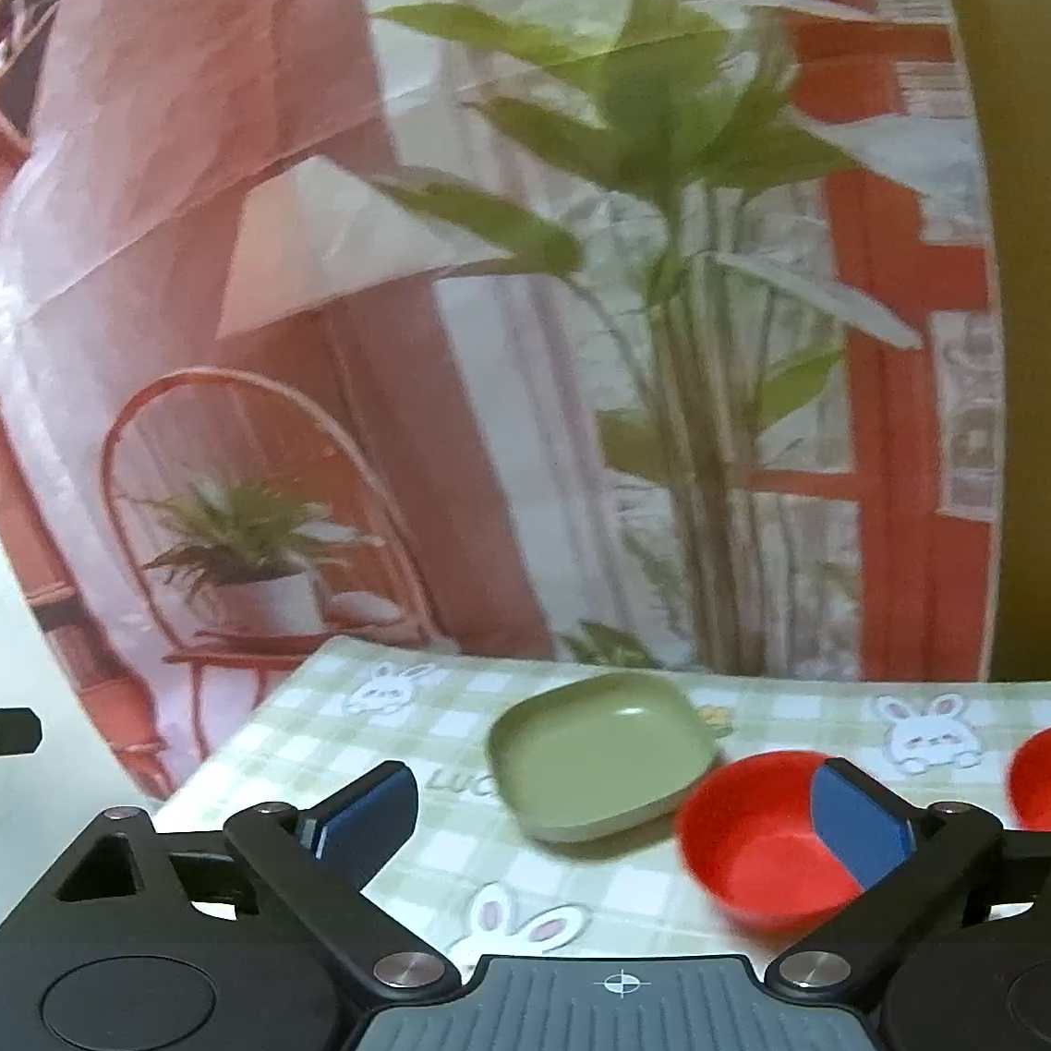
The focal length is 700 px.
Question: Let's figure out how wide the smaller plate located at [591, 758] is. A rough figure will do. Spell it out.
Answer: Fifteen centimetres.

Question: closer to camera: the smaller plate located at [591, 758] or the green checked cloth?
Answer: The green checked cloth.

